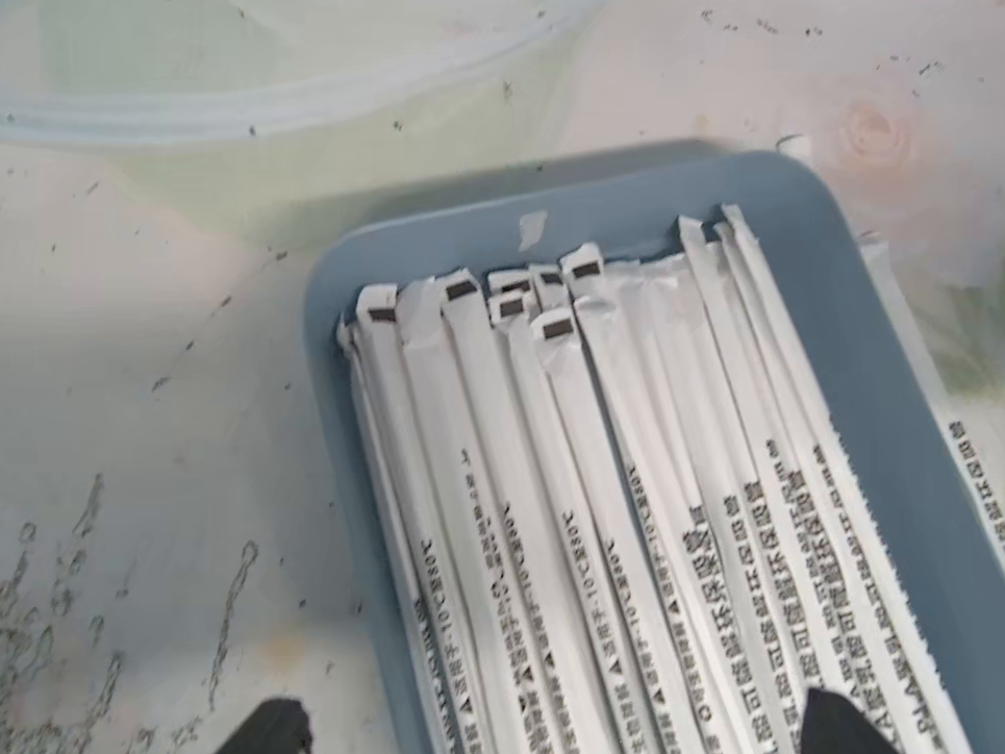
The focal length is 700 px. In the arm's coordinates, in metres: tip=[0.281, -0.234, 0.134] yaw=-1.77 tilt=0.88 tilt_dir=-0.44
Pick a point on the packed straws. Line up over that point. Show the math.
Packed straws: at (601, 559)
Going straight down, the gripper lands at: (437, 654)
Error right in the image: about 0.048 m
Error up in the image: about 0.024 m
Image right, in the arm's axes = (cos(yaw), sin(yaw)) = (cos(-1.77), sin(-1.77)) = (-0.198, -0.980)
Image up, in the arm's axes = (-sin(yaw), cos(yaw)) = (0.980, -0.198)
Move = error right * image right + error up * image up = 0.048 * (-0.198, -0.980) + 0.024 * (0.980, -0.198) = (0.014, -0.052) m
New position = tip + move = (0.281, -0.234) + (0.014, -0.052) = (0.295, -0.286) m
Distance to move = sqrt(0.014^2 + (-0.052)^2) = 0.054 m
Already lined up (within 0.02 m)? 0.054 >= 0.02, so no
